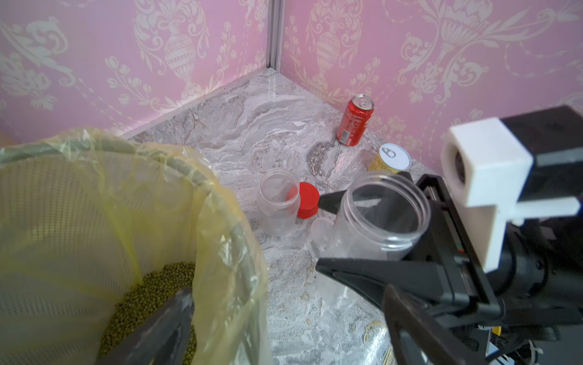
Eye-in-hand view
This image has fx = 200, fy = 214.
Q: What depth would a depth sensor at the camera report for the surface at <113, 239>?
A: approximately 217 mm
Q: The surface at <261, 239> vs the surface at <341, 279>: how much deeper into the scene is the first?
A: approximately 240 mm
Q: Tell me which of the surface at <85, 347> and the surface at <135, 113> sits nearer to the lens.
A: the surface at <85, 347>
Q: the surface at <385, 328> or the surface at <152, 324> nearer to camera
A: the surface at <152, 324>
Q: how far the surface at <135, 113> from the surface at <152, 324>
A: approximately 585 mm
